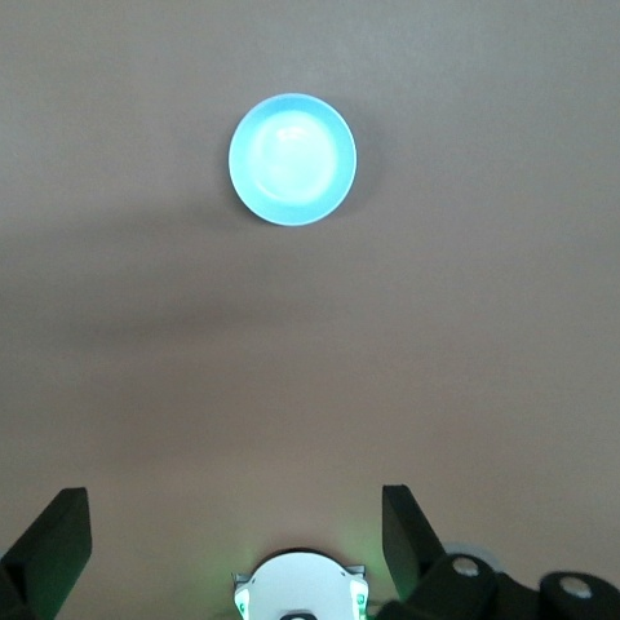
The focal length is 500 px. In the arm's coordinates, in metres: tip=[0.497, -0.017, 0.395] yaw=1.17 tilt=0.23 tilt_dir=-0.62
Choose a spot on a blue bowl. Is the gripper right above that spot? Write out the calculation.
Blue bowl: pixel (293, 160)
Where the gripper would land: (274, 244)
Offset right in the image ≈ 0.020 m
Offset up in the image ≈ 0.087 m
Image right, in the arm's axes = (cos(yaw), sin(yaw)) = (cos(1.17), sin(1.17)) = (0.390, 0.921)
Image up, in the arm's axes = (-sin(yaw), cos(yaw)) = (-0.921, 0.390)
Move = offset right * image right + offset up * image up = 0.020 * (0.390, 0.921) + 0.087 * (-0.921, 0.390) = (-0.072, 0.052) m
New position = tip + move = (0.497, -0.017) + (-0.072, 0.052) = (0.425, 0.035) m
Length of the move = sqrt((-0.072)^2 + 0.052^2) = 0.089 m
Lined up (within 0.02 m)? 0.089 >= 0.02, so no
